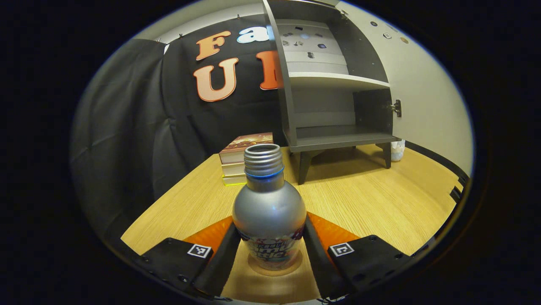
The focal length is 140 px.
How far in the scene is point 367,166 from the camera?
43.0 cm

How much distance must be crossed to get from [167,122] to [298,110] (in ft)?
2.78

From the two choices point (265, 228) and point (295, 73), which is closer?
point (265, 228)

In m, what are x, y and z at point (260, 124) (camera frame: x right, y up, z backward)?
(-0.074, 0.201, -0.787)

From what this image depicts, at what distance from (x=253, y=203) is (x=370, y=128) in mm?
579

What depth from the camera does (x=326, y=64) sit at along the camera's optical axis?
49.2 cm

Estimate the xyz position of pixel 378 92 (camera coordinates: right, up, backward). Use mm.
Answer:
(391, 259, -334)

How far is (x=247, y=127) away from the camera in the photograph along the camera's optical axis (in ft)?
2.63

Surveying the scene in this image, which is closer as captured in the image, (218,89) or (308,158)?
(308,158)

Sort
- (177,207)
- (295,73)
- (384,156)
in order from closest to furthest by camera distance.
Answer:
(295,73)
(177,207)
(384,156)

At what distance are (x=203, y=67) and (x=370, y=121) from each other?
1.04 meters

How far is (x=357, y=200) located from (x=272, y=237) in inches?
11.35

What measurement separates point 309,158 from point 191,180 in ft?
1.54

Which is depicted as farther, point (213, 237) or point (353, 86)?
point (353, 86)

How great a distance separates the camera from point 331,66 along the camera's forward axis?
49.4 centimetres

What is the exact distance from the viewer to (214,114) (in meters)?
0.77

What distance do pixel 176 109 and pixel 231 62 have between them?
518 mm

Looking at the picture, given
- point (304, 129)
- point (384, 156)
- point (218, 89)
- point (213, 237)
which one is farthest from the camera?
point (218, 89)

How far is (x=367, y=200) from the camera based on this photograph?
0.27 metres

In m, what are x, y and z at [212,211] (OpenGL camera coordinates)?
(-0.160, -0.169, -0.308)

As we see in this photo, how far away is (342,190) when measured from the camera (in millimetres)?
334

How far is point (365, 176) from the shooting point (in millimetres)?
374

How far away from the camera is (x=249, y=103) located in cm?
74.1
